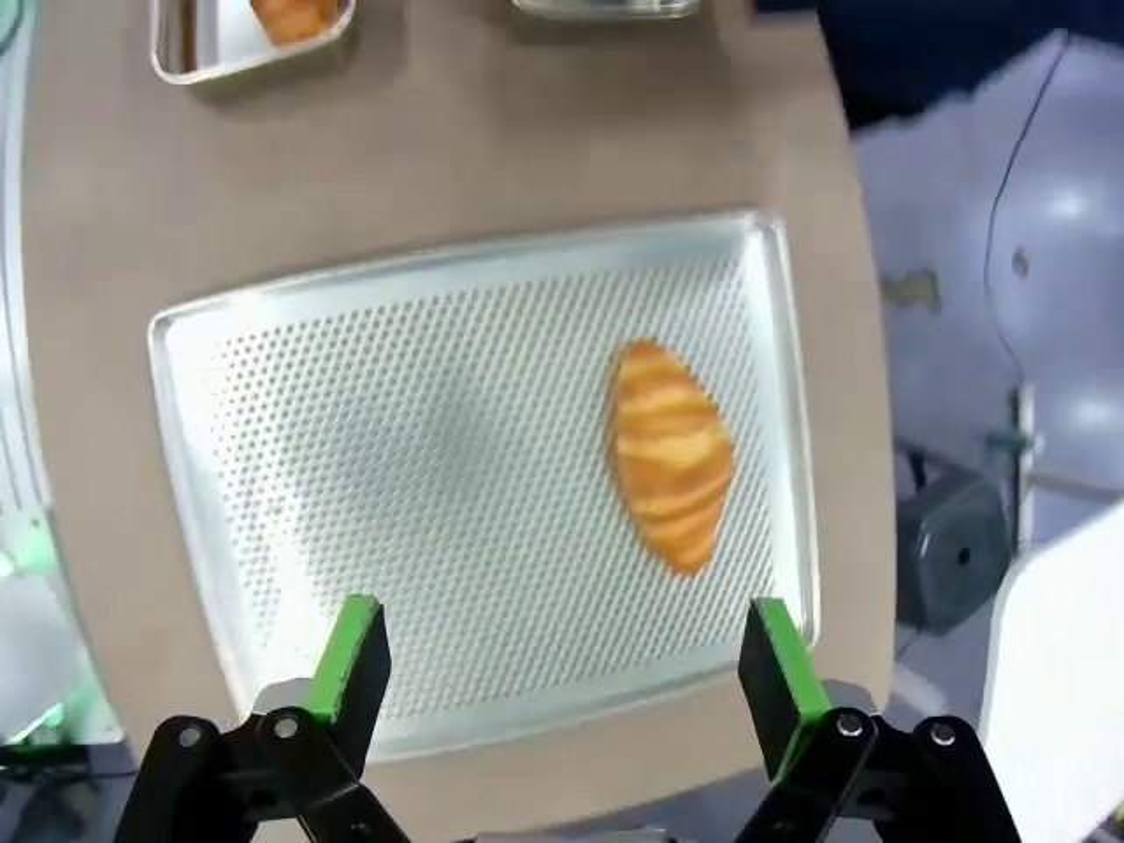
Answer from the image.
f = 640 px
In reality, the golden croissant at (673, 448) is 70 millimetres wide.
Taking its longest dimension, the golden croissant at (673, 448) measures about 129 millimetres.
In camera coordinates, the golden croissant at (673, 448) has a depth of 352 millimetres.
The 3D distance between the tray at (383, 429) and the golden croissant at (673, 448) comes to 170 millimetres.
